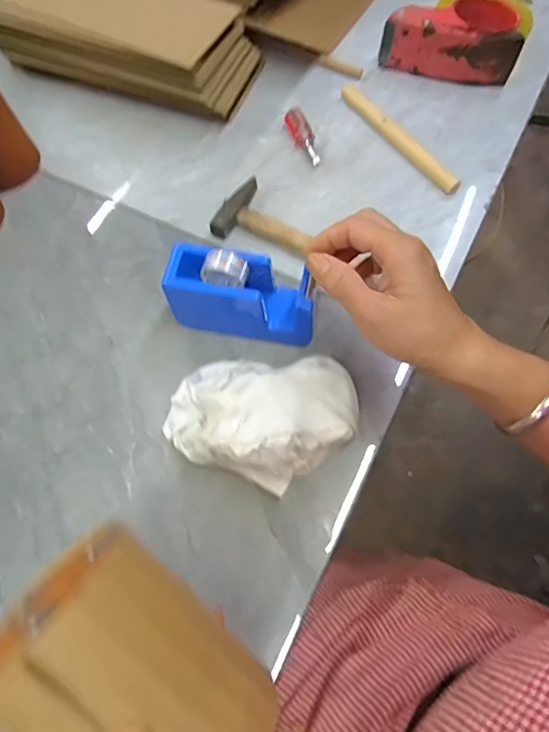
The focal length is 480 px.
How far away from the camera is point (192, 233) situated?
49.4 cm

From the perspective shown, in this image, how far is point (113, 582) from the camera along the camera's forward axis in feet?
0.609

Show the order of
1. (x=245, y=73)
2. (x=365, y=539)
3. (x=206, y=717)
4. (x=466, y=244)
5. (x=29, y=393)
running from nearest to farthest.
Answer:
1. (x=206, y=717)
2. (x=29, y=393)
3. (x=466, y=244)
4. (x=245, y=73)
5. (x=365, y=539)

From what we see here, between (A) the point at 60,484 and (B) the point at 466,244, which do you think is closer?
(A) the point at 60,484

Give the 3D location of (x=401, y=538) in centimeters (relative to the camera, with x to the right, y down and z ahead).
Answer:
(28.2, 38.1, 105.9)

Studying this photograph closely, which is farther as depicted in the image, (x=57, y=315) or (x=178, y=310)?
(x=57, y=315)

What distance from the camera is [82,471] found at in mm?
409

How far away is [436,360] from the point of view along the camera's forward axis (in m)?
0.310

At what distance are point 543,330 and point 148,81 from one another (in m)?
1.003

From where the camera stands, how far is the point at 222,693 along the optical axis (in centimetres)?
19.8

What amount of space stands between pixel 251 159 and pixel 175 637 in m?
0.479

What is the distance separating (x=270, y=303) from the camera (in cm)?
42.1

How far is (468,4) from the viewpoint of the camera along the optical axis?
0.544 meters

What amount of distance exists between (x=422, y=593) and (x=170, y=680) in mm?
299

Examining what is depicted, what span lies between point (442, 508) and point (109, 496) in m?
0.859

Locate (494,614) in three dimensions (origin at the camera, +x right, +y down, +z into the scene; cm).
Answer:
(16.9, 19.1, 36.9)

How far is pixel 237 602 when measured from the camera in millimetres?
367

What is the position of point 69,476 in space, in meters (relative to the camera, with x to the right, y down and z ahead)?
(-0.175, 0.094, 0.408)

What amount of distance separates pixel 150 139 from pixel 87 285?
19.2 cm

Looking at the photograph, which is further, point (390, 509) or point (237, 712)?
point (390, 509)

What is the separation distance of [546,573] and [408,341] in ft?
3.044

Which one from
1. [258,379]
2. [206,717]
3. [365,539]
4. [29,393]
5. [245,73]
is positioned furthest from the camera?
[365,539]

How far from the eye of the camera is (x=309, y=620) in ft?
1.421
